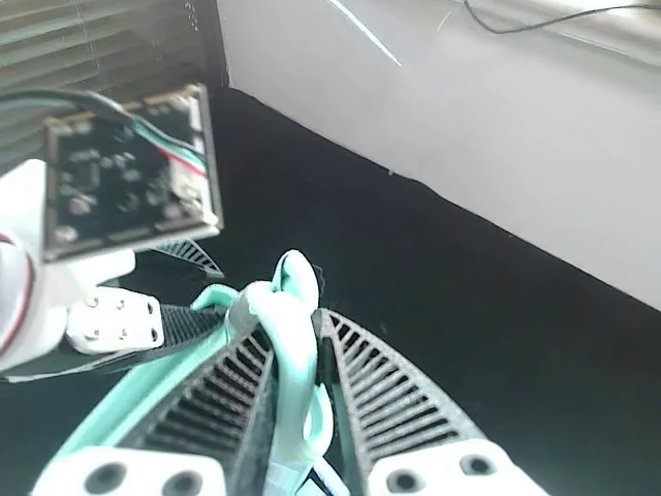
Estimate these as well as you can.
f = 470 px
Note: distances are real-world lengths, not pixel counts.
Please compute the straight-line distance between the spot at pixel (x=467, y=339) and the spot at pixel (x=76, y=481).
Somewhere around 46.2 cm.
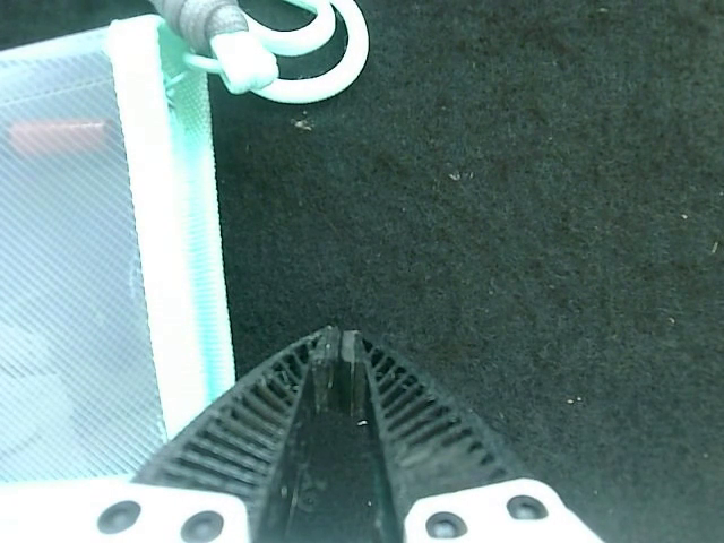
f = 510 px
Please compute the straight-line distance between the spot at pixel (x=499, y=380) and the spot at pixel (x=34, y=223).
Somewhere around 14.7 cm.
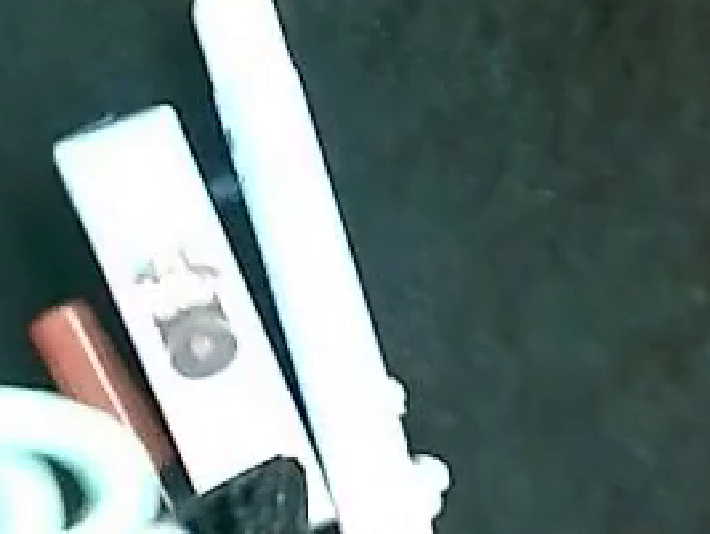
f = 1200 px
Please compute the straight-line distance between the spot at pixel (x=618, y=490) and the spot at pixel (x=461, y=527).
Somewhere around 2.7 cm.
